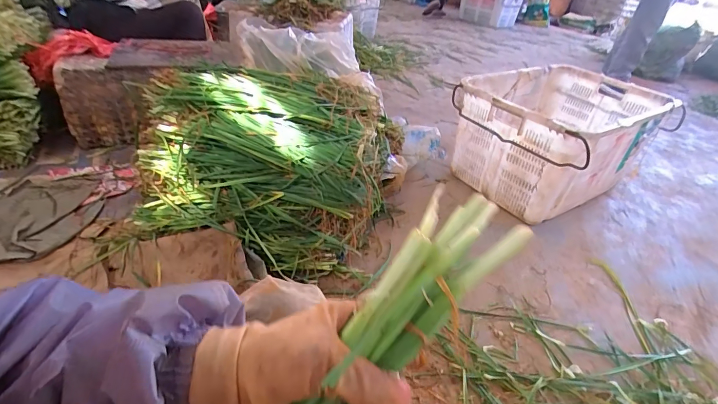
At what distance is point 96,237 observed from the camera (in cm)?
96.2

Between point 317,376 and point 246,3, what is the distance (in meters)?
2.235

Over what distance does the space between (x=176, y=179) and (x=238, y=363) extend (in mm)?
722

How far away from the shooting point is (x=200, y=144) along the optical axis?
847 millimetres

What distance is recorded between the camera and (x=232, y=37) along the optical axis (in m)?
1.543

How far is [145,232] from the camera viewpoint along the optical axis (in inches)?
34.63

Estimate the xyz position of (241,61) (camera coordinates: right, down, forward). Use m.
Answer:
(-0.492, -0.590, 1.557)

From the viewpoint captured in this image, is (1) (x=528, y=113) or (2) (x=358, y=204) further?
(1) (x=528, y=113)

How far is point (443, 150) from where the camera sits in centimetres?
149.9

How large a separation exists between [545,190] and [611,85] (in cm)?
77.7

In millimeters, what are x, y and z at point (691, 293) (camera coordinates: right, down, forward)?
(923, 253, 1031)

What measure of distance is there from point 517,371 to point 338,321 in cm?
70.2

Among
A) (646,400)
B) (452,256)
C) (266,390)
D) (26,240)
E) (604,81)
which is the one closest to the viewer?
(266,390)

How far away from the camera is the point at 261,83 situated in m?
1.013

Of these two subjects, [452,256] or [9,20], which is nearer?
[452,256]

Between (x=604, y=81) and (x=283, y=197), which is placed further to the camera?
(x=604, y=81)

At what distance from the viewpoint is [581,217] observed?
4.187 feet

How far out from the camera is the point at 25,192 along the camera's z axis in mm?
1091

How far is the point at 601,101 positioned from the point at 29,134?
2092 millimetres

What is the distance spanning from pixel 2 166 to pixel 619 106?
222.0 centimetres

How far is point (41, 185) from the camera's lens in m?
1.122

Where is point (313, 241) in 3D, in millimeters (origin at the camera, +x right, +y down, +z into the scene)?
(-109, 94, 891)

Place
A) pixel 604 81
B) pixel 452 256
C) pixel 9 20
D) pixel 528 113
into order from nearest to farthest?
pixel 452 256 < pixel 528 113 < pixel 9 20 < pixel 604 81
